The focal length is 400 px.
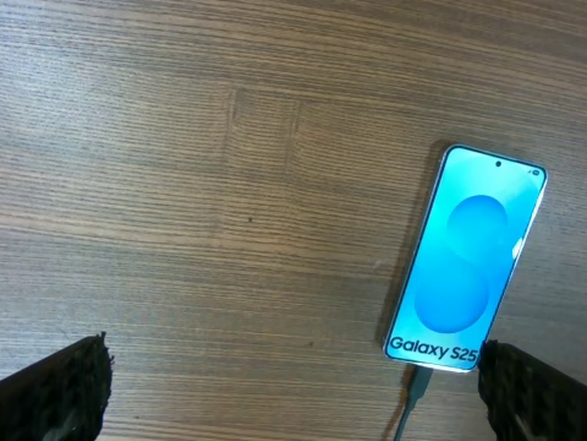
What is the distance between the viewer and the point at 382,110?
234mm

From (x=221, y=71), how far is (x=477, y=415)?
29.6cm

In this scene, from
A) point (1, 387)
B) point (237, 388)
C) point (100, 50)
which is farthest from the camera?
point (237, 388)

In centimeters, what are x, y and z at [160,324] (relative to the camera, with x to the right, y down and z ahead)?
(-8.3, 6.5, 25.1)

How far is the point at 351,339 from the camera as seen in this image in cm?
26.5

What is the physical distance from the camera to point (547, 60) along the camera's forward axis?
0.771 ft

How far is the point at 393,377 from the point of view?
0.275 metres

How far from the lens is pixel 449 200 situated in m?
0.242

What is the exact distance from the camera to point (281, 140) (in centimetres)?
23.3

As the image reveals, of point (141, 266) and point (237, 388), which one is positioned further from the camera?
point (237, 388)

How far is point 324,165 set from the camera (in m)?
0.238

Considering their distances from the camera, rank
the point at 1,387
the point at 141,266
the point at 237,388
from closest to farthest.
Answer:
1. the point at 1,387
2. the point at 141,266
3. the point at 237,388

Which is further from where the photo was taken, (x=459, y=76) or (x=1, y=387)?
(x=459, y=76)

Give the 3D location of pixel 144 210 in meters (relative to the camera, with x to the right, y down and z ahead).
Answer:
(-0.087, -0.006, 0.235)

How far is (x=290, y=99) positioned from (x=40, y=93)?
13.6 centimetres

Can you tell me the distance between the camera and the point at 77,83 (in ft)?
0.711

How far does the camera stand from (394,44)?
0.226 meters

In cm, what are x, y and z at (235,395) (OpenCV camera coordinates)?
(-3.9, 11.7, 26.7)

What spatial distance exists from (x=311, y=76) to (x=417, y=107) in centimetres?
6.6

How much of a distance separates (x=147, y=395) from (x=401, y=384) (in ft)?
0.568

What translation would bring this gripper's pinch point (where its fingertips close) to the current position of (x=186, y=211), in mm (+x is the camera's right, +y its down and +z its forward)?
(-65, -40, 142)

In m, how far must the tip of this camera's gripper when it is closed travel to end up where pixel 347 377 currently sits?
0.195

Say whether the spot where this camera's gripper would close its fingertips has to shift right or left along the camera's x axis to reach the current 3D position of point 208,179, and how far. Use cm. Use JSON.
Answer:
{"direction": "left", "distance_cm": 5.1}

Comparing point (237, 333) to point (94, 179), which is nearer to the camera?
point (94, 179)

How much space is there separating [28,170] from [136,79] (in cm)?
8.0

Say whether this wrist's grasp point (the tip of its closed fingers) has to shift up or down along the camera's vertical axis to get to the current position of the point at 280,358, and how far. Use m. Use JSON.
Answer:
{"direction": "down", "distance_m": 0.058}

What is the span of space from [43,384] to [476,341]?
0.261 meters
